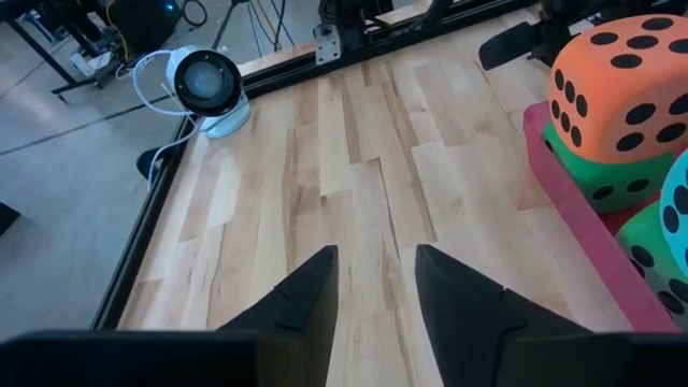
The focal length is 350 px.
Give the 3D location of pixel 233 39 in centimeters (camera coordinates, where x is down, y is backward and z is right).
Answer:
(-158.4, -348.4, -113.9)

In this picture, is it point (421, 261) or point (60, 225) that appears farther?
point (60, 225)

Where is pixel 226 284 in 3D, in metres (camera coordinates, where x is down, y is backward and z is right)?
(0.106, -0.420, -0.146)

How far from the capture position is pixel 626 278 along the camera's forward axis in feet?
0.81

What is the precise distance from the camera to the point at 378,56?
66.2 centimetres

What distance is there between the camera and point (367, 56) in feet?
2.17

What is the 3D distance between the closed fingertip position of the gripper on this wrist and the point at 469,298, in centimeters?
4.2

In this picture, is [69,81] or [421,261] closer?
[421,261]

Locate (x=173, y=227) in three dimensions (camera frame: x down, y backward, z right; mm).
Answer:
(46, -521, -261)

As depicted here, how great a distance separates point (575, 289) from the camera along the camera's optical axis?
0.30 metres

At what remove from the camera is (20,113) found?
13.448 ft

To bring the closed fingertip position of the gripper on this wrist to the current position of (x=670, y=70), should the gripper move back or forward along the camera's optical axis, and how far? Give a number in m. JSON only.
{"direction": "forward", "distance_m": 0.084}

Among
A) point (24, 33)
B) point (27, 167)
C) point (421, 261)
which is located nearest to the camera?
point (421, 261)

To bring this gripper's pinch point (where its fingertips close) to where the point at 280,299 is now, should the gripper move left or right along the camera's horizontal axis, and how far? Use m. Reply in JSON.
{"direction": "left", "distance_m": 0.023}

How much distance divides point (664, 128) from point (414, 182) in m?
0.25

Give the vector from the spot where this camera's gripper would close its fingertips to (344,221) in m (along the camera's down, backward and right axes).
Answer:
(0.012, -0.316, -0.013)

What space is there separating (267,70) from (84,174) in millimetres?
2712

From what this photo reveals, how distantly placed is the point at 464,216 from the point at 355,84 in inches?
13.77

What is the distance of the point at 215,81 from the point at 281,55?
243 mm

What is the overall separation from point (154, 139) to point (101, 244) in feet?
3.28

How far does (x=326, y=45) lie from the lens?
2.252 ft

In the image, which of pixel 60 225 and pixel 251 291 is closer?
pixel 251 291

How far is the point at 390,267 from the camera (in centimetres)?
36.7

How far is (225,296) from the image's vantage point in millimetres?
409

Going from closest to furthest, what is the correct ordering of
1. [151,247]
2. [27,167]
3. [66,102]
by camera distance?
[151,247] < [27,167] < [66,102]

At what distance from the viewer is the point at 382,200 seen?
429mm

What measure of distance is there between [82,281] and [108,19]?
10.173 feet
